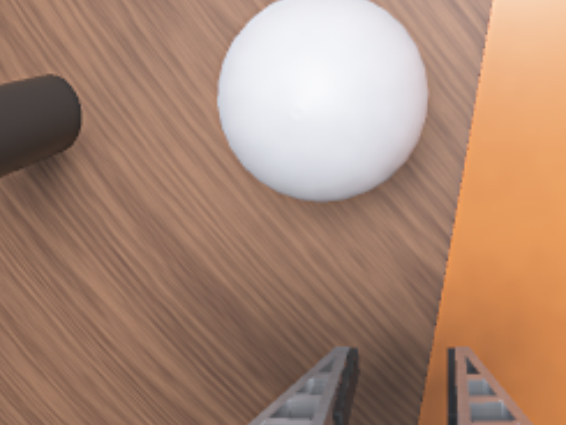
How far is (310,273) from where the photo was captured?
0.21m

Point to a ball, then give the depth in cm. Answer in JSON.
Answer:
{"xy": [322, 95], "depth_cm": 13.4}

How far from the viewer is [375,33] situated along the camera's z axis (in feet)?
0.45

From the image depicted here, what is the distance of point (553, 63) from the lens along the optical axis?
6.55 inches

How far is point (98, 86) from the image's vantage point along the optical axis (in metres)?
0.21

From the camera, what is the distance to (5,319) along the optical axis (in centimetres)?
26.3

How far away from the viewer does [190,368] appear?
0.788 ft

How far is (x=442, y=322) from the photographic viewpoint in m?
0.20

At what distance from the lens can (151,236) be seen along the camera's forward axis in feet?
0.74
